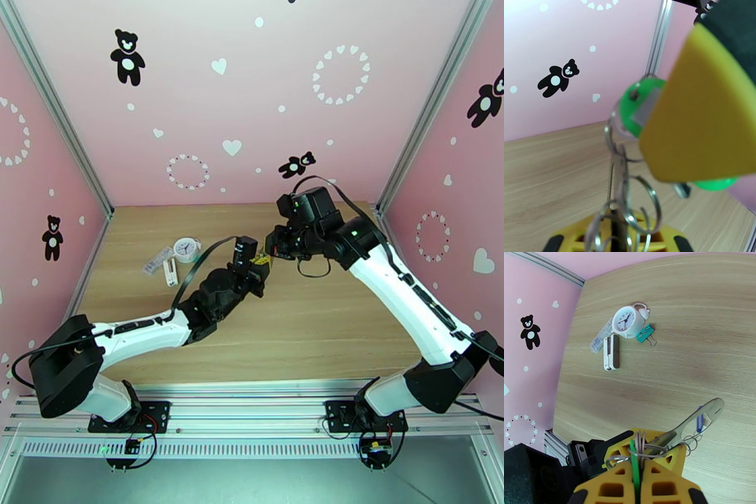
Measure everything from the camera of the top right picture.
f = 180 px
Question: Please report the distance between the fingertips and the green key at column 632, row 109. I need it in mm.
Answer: 63 millimeters.

